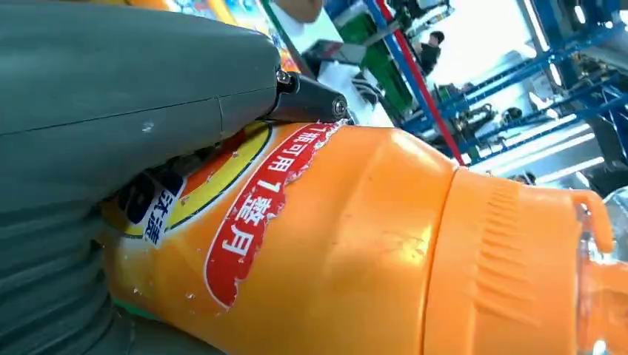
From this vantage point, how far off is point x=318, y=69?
Looks like 33.8 in.

